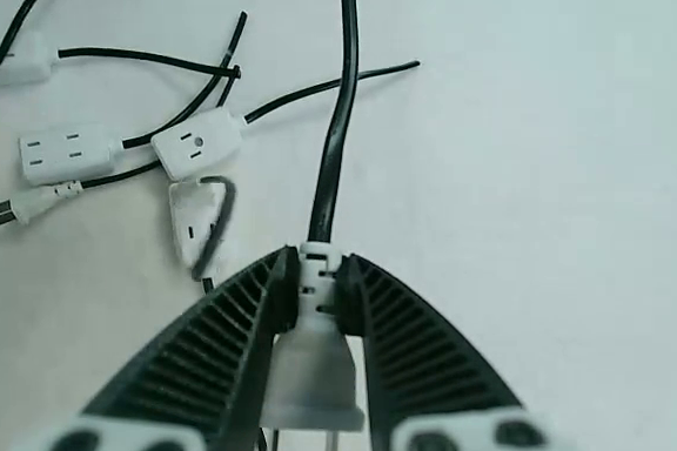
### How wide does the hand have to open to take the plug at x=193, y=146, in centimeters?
3.2 cm.

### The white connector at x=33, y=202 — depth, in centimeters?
32.6 cm.

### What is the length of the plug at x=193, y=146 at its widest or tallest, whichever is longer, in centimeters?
5.7 cm.

